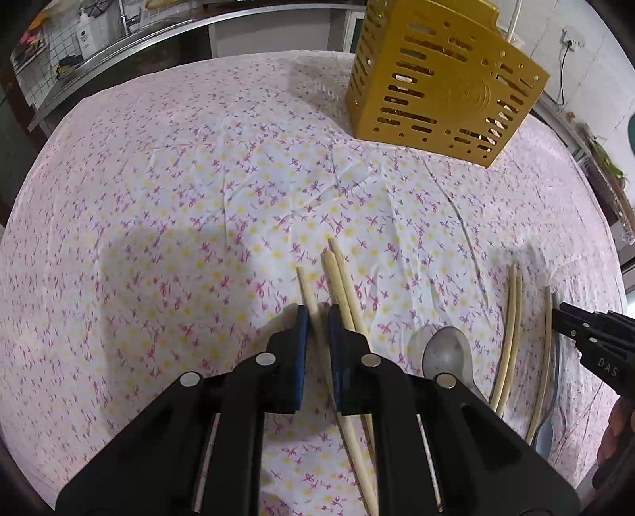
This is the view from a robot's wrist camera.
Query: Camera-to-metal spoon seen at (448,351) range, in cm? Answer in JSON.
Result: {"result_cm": 12.1}
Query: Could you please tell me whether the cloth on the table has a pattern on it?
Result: Yes, the cloth has a pattern on it.
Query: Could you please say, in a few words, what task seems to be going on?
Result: Picking up chopsticks with a gripper
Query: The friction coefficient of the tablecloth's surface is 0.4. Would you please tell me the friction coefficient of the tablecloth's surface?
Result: The friction coefficient of the tablecloth's surface is 0.4.
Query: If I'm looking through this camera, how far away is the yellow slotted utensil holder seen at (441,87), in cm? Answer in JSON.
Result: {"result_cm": 13.2}
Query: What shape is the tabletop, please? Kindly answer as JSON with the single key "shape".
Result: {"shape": "round"}
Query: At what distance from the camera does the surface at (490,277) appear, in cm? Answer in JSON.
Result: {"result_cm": 14.5}
